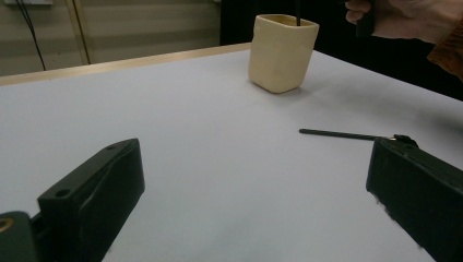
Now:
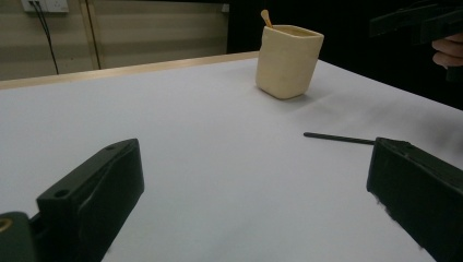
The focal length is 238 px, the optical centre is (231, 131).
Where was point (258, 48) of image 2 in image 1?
[250, 39]
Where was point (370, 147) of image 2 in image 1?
[369, 144]
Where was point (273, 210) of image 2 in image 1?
[267, 216]
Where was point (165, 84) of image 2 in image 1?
[153, 80]
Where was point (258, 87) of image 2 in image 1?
[251, 81]
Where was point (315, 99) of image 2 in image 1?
[310, 93]
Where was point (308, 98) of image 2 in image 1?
[303, 92]
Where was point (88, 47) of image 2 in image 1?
[76, 41]
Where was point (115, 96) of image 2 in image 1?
[98, 95]
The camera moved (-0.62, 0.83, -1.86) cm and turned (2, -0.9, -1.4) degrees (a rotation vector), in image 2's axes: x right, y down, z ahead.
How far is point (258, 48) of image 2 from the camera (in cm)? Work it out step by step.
Same point in image 1: (250, 39)
Lens distortion: small
Without the rotation = (250, 39) rotated by (-2, 0.9, 1.4) degrees = (256, 49)
Shift in x = 256 - 258 = -2 px, too small to triangulate
Estimated depth ≈ 129.2 cm
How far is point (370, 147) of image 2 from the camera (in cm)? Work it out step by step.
Same point in image 1: (369, 144)
Lens distortion: small
Without the rotation = (369, 144) rotated by (-2, 0.9, 1.4) degrees = (374, 156)
Shift in y = 156 - 147 = 9 px, too small to triangulate
Estimated depth ≈ 32.9 cm
